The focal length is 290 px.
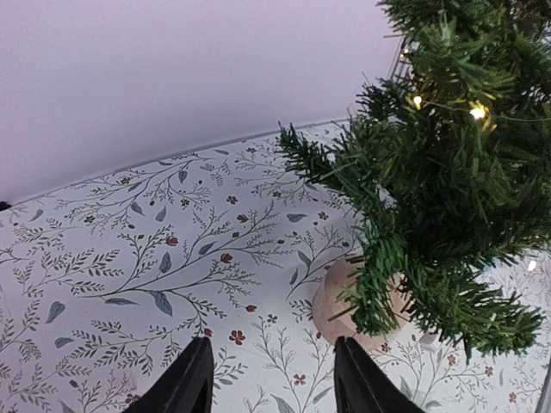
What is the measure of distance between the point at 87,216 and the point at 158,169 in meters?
0.144

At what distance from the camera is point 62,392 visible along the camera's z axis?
0.193 m

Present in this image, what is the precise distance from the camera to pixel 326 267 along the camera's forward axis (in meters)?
0.380

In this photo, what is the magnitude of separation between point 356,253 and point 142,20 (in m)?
0.457

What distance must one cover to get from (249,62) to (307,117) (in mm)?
242

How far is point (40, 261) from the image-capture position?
0.287m

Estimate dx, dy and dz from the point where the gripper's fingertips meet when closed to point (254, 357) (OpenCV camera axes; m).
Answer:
(-0.019, 0.108, 0.181)

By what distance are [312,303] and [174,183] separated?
272 mm

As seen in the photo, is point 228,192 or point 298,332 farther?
point 228,192

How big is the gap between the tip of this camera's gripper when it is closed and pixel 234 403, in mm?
201

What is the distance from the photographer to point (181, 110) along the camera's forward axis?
0.478m

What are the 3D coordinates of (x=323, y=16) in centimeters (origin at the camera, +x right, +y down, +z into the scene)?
(10.5, -38.6, 52.1)

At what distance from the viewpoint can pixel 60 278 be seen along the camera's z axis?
282 mm

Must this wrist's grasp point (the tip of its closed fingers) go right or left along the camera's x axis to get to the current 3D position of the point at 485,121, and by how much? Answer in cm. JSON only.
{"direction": "right", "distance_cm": 10.2}

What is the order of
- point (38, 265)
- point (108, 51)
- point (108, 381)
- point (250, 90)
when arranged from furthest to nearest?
point (250, 90) → point (108, 51) → point (38, 265) → point (108, 381)

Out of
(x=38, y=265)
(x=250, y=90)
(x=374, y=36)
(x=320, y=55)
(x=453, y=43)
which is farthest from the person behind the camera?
(x=374, y=36)

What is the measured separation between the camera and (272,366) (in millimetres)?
269

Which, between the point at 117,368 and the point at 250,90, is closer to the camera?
the point at 117,368

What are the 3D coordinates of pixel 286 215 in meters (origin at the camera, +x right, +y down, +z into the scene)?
(0.020, 0.019, 0.438)

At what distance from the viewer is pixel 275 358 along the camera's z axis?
27.7 cm

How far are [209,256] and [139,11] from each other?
35.4cm

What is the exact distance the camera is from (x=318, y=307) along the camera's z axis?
31.0 centimetres

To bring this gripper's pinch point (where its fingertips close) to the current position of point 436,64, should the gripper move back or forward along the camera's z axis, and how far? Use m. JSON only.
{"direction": "forward", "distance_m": 0.018}

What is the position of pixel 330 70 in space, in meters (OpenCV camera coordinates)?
(0.136, -0.311, 0.639)

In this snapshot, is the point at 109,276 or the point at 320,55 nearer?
the point at 109,276

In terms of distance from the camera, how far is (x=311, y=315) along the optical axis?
32.3cm

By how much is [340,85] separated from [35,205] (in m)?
0.707
